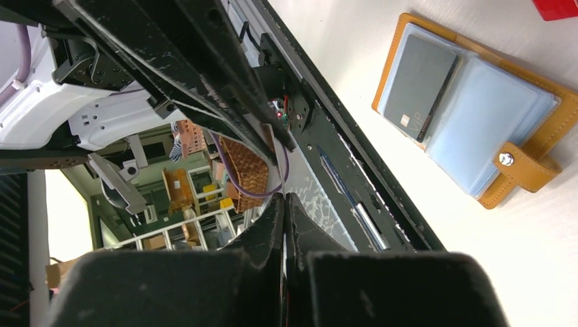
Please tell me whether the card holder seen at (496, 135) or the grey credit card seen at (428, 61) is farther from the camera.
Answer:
I'd go with the grey credit card.
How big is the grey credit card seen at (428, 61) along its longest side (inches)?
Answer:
Somewhere around 3.3 in.
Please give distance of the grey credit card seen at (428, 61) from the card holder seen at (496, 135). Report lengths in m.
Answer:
That's roughly 0.085 m.
